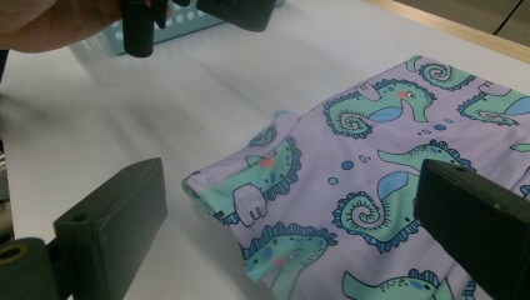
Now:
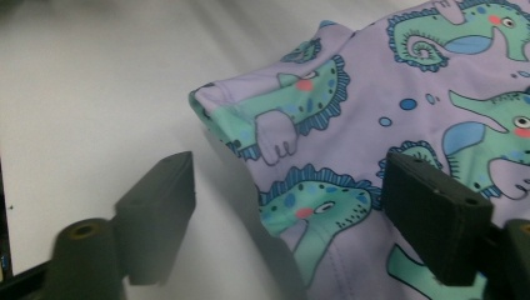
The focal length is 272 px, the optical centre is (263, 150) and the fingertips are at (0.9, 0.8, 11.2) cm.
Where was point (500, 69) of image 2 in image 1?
[410, 130]
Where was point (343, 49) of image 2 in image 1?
[292, 131]
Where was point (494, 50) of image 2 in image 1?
[404, 116]
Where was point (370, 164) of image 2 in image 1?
[326, 215]
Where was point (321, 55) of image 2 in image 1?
[277, 138]
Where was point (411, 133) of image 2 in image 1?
[353, 186]
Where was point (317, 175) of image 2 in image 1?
[286, 230]
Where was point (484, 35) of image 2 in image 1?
[396, 106]
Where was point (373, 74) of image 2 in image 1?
[318, 146]
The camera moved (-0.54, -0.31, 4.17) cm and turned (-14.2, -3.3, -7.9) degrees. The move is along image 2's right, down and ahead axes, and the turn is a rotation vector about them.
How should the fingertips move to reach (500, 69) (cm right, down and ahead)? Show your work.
Same point in image 1: (410, 130)
Lens distortion: small
Corrected for the turn = (410, 130) rotated by (14.2, 3.3, 7.9) degrees = (444, 81)
Shift in x = 444 − 500 = -56 px
Pixels from centre = 444 − 263 = 181 px
Depth = (focal length × move right − pixels from centre × move ahead) ÷ shift = (272 × (-0.54) − 181 × 4.17) ÷ (-56) = (-146.88 − 754.77) ÷ (-56) = -901.65 ÷ (-56) = 16.1 cm
Right of the camera ≈ 14.2 cm
Down from the camera ≈ -4.9 cm
From the fingertips = (right, down, depth) − fingertips = (14.2, -4.9, 16.1) − (0.9, 0.8, 11.2) = (13.3, -5.7, 4.9) cm
Between the fingers? no
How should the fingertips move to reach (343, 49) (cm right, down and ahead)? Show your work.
Same point in image 1: (292, 131)
Lens distortion: small
Corrected for the turn = (292, 131) rotated by (14.2, 3.3, 7.9) degrees = (317, 66)
Shift in x = 317 − 343 = -26 px
Pixels from centre = 317 − 263 = 54 px
Depth = (focal length × move right − pixels from centre × move ahead) ÷ shift = (272 × (-0.54) − 54 × 4.17) ÷ (-26) = (-146.88 − 225.18) ÷ (-26) = -372.06 ÷ (-26) = 14.3 cm
Right of the camera = (x − centre x) × depth ÷ focal length = (343 − 263) × 14.3 ÷ 272 = 4.2 cm
Down from the camera = (y − centre y) × depth ÷ focal length = (49 − 150) × 14.3 ÷ 272 = -5.3 cm
From the fingertips = (right, down, depth) − fingertips = (4.2, -5.3, 14.3) − (0.9, 0.8, 11.2) = (3.3, -6.1, 3.1) cm
Between the fingers? no
